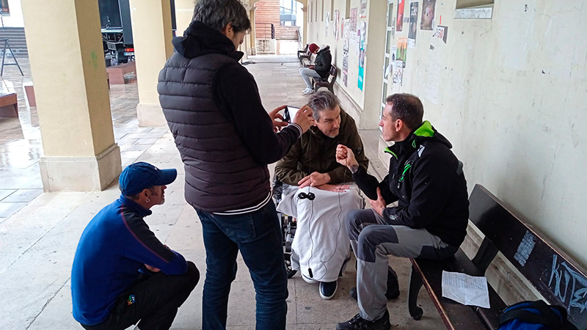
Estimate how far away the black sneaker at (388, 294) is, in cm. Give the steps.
Edges: (349, 293), (398, 296)
Actual size across the line of sight ≈ 31.2 cm
Size in the image = √((398 − 349)² + (296 − 293)²) = 49 px
Focal length ≈ 440 px
Depth = focal length × actual size ÷ size in the image = 440 × 31.2 ÷ 49 = 280.2 cm
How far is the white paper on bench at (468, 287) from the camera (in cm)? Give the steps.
Edges: (441, 285), (488, 293)
Actual size across the line of sight ≈ 23.5 cm
Size in the image = √((488 − 441)² + (293 − 285)²) = 48 px
Depth = focal length × actual size ÷ size in the image = 440 × 23.5 ÷ 48 = 215.4 cm
